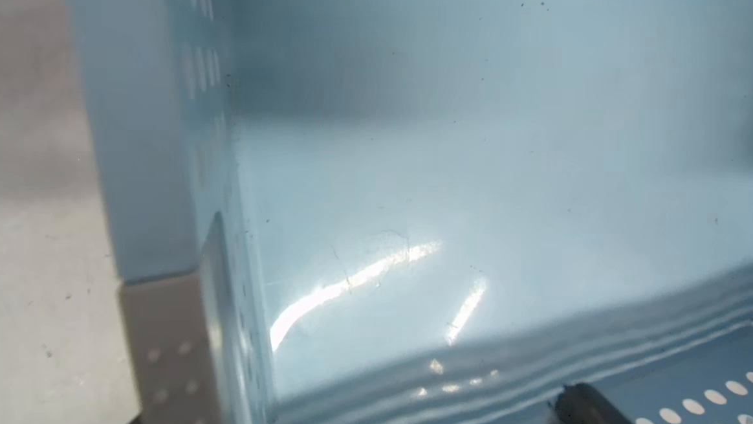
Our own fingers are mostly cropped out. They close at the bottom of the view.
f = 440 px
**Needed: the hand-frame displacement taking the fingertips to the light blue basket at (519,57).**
The light blue basket is 5.2 centimeters right, 4.6 centimeters up and 10.4 centimeters forward.

